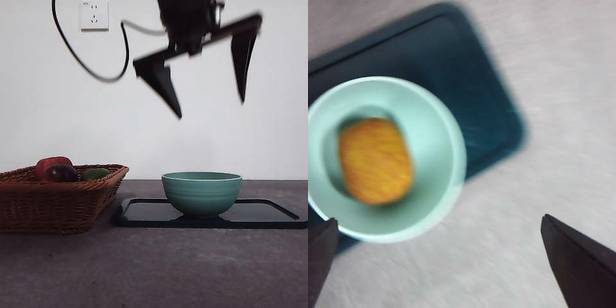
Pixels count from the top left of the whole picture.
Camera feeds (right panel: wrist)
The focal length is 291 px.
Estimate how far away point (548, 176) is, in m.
0.302
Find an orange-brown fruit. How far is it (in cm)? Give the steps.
Position in the image: (375, 160)
Edges: (366, 118), (385, 203)
Span in the image = √((385 − 366)² + (203 − 118)²) = 87 px
Actual span ≈ 7.1 cm
Depth = focal length × actual span ÷ span in the image = 291 × 7.1 ÷ 87 = 23.7 cm
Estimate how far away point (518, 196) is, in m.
0.296
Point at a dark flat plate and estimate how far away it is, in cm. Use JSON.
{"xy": [475, 77], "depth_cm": 28.9}
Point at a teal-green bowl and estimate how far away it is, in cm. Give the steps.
Position in the image: (443, 128)
Edges: (379, 76), (379, 242)
Span in the image = 242 − 76 = 166 px
Actual span ≈ 12.5 cm
Depth = focal length × actual span ÷ span in the image = 291 × 12.5 ÷ 166 = 21.9 cm
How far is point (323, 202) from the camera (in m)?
0.217
